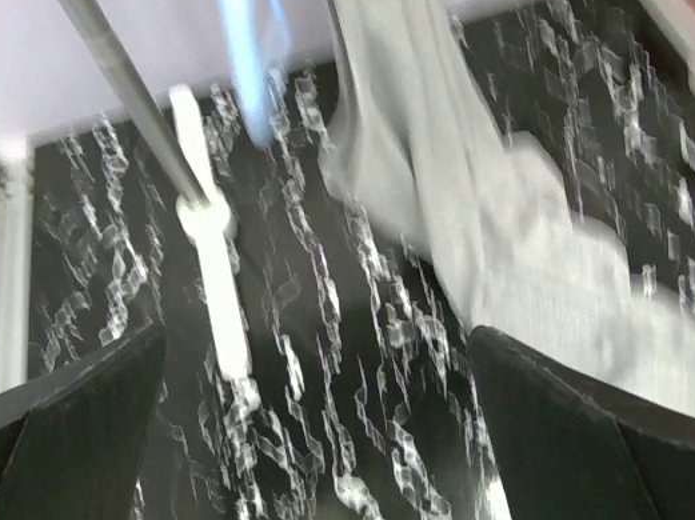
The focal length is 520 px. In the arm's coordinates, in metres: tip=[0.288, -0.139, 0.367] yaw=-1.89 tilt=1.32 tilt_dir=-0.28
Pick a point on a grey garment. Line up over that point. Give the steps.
Grey garment: at (420, 158)
Where the gripper would land: (383, 463)
Gap right in the picture ≈ 0.043 m
Gap up in the picture ≈ 0.188 m
Picture right, in the arm's axes = (cos(yaw), sin(yaw)) = (cos(-1.89), sin(-1.89)) = (-0.314, -0.949)
Picture up, in the arm's axes = (-sin(yaw), cos(yaw)) = (0.949, -0.314)
Move = gap right · picture right + gap up · picture up = 0.043 · (-0.314, -0.949) + 0.188 · (0.949, -0.314) = (0.165, -0.100) m
Target = tip + move = (0.288, -0.139) + (0.165, -0.100) = (0.453, -0.239) m
Length of the move = √(0.165² + (-0.100)²) = 0.193 m
Lined up already (within 0.02 m)? 0.193 ≥ 0.02, so no
